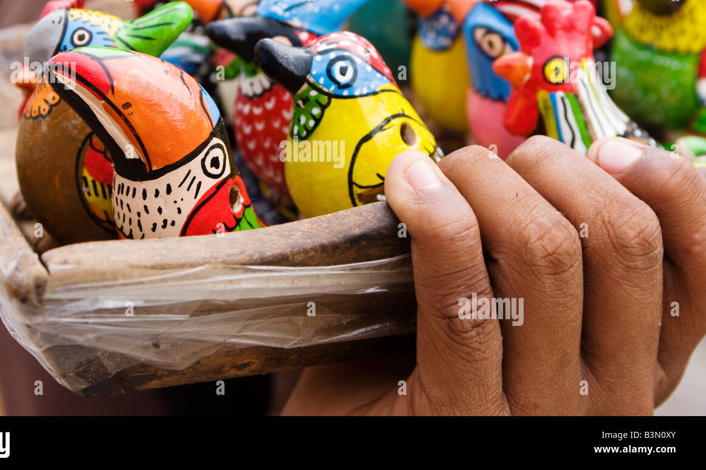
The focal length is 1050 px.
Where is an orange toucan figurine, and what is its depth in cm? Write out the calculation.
Position in the image: (155, 142)
Edge pixels: (81, 48), (225, 231)
Span in pixels = sqrt((225 - 81)^2 + (231 - 48)^2) = 233 px
Real span ≈ 4.8 cm
Distance = focal length * real span / span in pixels = 1050 * 4.8 / 233 = 21.6 cm
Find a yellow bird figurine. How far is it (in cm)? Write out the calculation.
Position in the image: (341, 120)
Edge pixels: (317, 38), (363, 204)
Span in pixels = sqrt((363 - 317)^2 + (204 - 38)^2) = 172 px
Real span ≈ 3.8 cm
Distance = focal length * real span / span in pixels = 1050 * 3.8 / 172 = 23.2 cm
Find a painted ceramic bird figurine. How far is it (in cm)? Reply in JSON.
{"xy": [59, 129], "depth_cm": 23.6}
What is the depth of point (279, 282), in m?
0.210
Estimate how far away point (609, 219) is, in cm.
21.1
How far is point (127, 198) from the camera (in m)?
0.221
